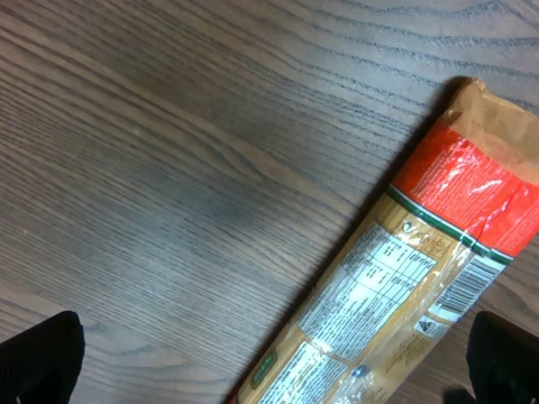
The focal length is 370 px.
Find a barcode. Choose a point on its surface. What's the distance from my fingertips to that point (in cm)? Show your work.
Where the fingertips would meet: at (265, 331), depth ≈ 9.5 cm
Barcode: at (478, 274), depth ≈ 20.1 cm
Ahead = object depth − fingertip depth = 20.1 − 9.5 = 10.6 cm
Right of the fingertips ≈ 11.8 cm
Down from the fingertips ≈ 0.6 cm
Straight-line distance = √(ahead² + right² + down²) = √(10.6² + 11.8² + 0.6²) = 15.9 cm
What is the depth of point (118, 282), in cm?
24.2
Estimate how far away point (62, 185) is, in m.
0.219
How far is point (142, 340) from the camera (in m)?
0.259
